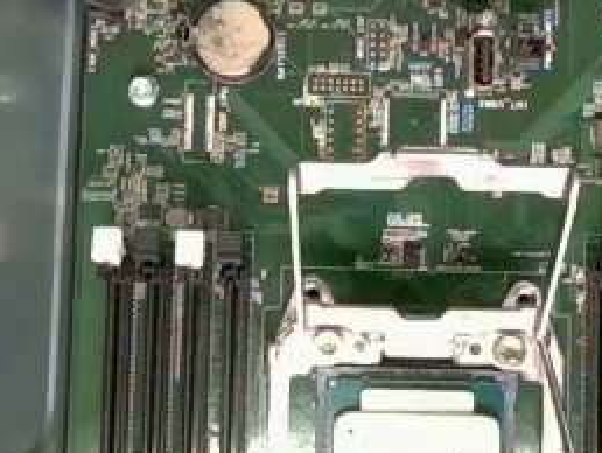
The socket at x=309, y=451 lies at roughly 24.5 centimetres from the camera.
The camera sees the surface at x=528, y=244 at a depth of 24.1 centimetres.
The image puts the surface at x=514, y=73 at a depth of 23.9 centimetres.
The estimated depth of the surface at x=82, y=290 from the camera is 24.8 centimetres.
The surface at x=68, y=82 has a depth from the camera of 24.2 centimetres.
